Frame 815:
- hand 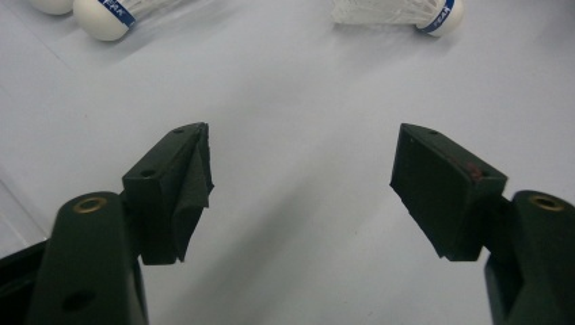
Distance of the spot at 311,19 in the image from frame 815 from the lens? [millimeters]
195 mm.
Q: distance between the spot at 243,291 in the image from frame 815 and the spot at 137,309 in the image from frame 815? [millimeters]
94 mm.
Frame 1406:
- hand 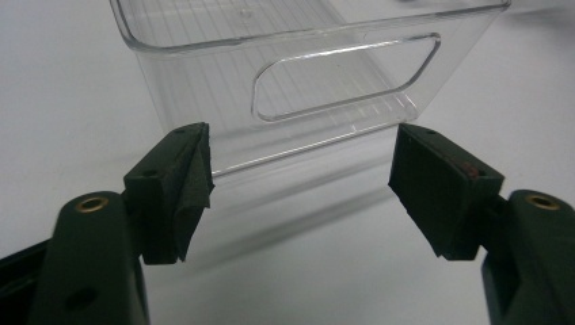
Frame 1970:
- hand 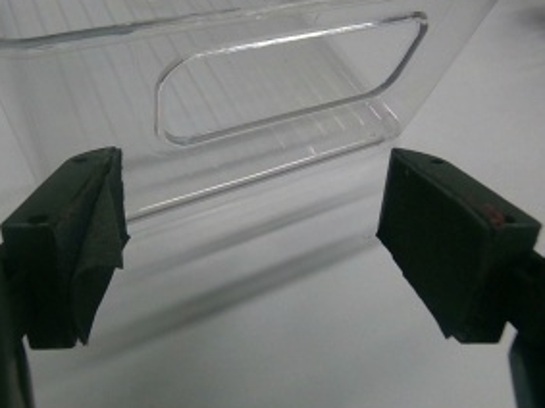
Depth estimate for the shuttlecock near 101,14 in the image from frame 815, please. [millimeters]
151 mm.
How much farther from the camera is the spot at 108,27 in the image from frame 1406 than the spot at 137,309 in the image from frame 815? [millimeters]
145 mm.
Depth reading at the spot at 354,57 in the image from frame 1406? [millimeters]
217 mm.
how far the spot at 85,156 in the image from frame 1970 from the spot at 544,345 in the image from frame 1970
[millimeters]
97 mm.
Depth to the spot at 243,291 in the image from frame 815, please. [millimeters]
139 mm.
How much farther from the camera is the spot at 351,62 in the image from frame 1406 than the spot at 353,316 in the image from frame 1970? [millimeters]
66 mm.
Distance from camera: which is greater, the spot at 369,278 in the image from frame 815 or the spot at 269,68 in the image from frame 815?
The spot at 269,68 in the image from frame 815.
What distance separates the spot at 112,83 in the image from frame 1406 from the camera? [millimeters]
173 mm.
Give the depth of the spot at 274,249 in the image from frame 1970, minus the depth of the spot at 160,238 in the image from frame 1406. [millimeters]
78 mm.
